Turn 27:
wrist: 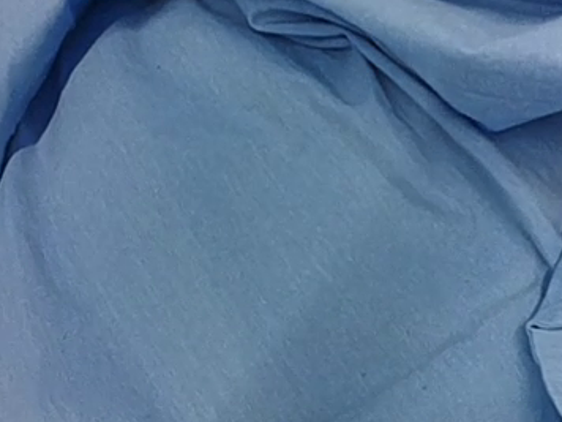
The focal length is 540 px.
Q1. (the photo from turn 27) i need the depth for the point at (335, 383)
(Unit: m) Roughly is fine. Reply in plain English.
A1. Looking through the camera, the point at (335, 383) is about 0.20 m away.

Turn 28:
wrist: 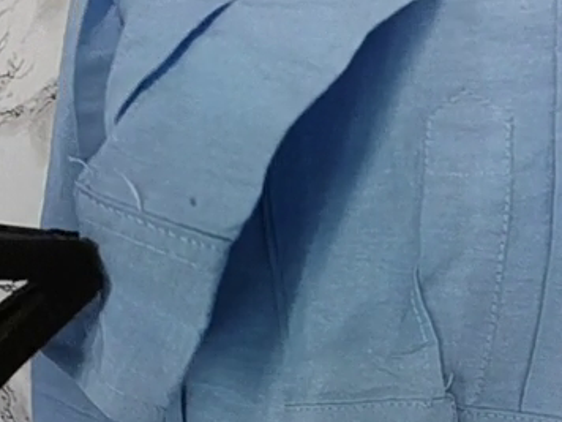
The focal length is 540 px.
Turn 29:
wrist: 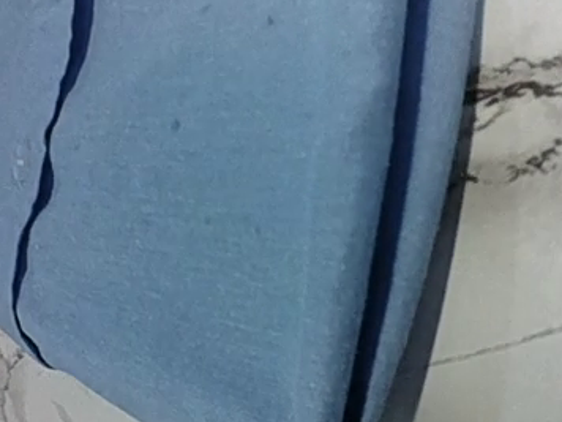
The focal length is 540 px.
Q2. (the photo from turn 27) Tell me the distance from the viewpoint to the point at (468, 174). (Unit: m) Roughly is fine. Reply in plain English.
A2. The estimated depth of the point at (468, 174) from the camera is 0.21 m.

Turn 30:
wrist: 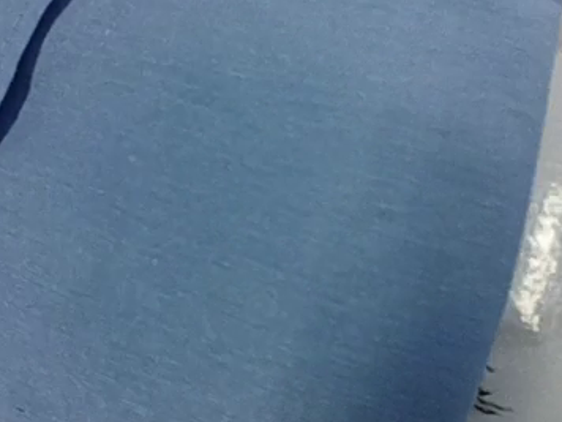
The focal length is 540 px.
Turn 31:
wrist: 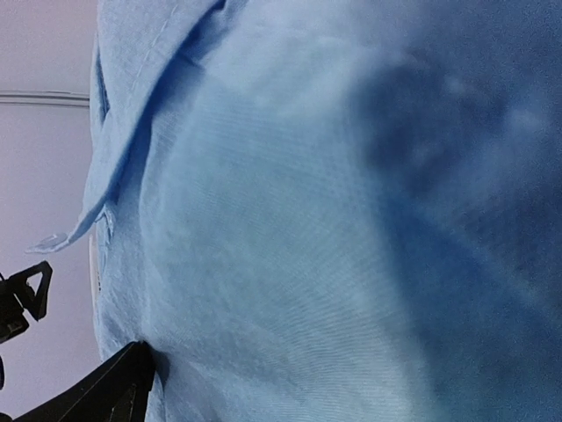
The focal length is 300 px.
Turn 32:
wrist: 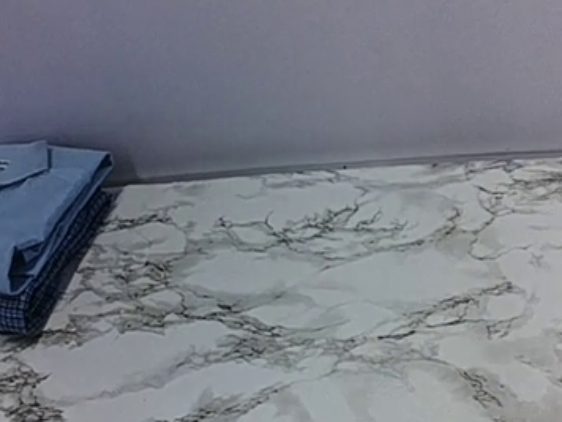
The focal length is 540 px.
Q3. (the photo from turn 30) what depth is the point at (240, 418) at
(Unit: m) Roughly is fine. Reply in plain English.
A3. The range from the camera to the point at (240, 418) is 0.10 m.

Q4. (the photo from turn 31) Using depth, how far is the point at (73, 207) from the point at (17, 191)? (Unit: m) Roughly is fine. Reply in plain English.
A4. The point at (73, 207) and the point at (17, 191) are 0.17 m apart.

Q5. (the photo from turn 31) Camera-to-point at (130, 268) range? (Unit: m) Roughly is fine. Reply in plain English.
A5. The point at (130, 268) has a depth from the camera of 0.10 m.

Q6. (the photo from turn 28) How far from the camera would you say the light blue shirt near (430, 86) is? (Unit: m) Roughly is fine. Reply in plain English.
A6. The camera sees the light blue shirt near (430, 86) at a depth of 0.18 m.

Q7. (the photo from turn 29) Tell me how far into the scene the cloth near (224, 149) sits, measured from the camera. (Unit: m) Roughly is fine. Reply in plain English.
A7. From the lens, the cloth near (224, 149) is about 0.13 m away.

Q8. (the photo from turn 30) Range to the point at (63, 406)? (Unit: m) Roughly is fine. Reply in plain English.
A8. The camera is separated from the point at (63, 406) by 0.11 m.

